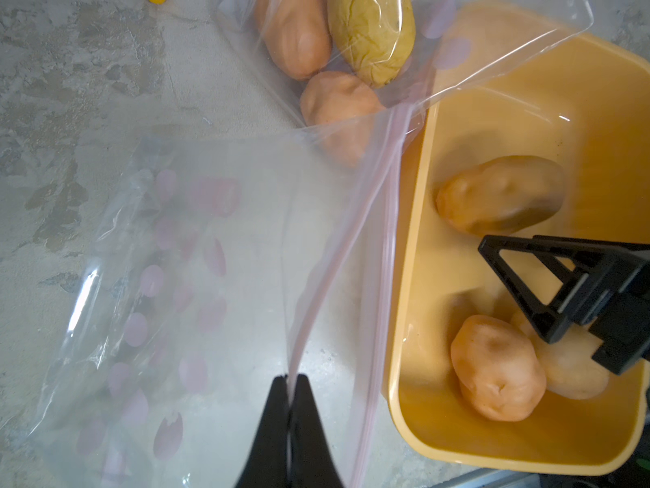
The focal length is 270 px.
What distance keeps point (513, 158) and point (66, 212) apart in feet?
1.295

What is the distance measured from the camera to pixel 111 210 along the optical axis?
0.217 metres

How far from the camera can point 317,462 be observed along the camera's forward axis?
63 millimetres

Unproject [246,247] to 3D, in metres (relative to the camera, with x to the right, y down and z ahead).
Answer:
(-0.077, 0.002, 0.253)

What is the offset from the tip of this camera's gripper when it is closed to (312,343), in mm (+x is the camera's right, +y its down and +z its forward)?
(-1, 43, 174)

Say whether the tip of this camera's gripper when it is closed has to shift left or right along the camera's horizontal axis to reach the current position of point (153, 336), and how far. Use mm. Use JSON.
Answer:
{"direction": "left", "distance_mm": 142}

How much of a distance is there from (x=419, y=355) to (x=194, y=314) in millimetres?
229

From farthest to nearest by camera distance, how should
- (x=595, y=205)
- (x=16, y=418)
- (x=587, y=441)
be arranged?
(x=595, y=205), (x=587, y=441), (x=16, y=418)

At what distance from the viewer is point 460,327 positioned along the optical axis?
0.316 meters

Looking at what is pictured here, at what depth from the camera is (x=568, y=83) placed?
0.319m

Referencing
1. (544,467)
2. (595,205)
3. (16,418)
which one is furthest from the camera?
(595,205)

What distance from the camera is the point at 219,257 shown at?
0.802 ft

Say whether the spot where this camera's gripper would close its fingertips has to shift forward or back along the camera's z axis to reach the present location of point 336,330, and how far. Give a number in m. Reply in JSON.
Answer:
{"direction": "forward", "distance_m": 0.181}

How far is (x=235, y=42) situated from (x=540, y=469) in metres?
0.436

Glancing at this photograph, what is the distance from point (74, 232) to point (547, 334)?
368 millimetres

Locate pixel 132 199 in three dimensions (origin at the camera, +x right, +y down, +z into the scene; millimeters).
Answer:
(-173, -37, 223)

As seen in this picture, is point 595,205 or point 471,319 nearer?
point 471,319

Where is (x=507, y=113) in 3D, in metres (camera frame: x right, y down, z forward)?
(0.206, -0.141, 0.339)

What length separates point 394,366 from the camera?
216mm

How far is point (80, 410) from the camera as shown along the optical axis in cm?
20.9

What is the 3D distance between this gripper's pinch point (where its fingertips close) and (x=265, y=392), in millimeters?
190

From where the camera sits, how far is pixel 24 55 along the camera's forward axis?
0.198 metres

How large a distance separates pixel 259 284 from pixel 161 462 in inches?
6.70

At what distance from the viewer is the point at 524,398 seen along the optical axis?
0.870 feet

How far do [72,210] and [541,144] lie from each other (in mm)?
498

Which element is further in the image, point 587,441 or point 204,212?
point 587,441

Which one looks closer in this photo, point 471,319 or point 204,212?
point 204,212
